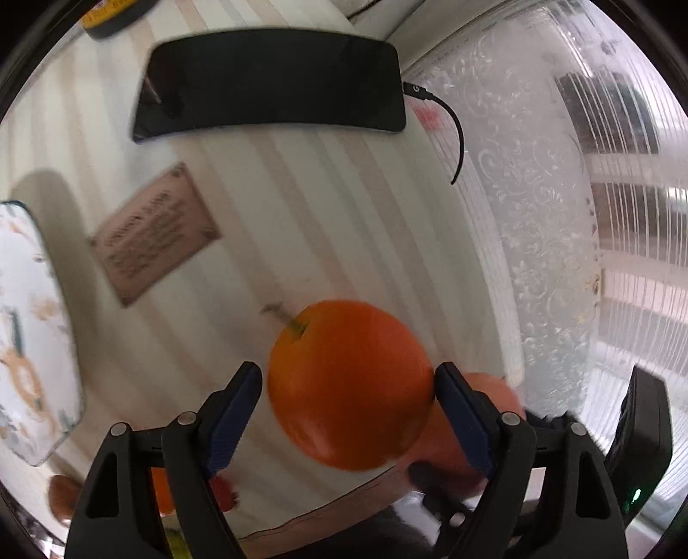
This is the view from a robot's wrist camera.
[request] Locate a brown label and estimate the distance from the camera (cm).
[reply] [155, 237], 14 centimetres
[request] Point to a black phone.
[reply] [267, 81]
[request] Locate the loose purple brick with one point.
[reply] loose purple brick not visible
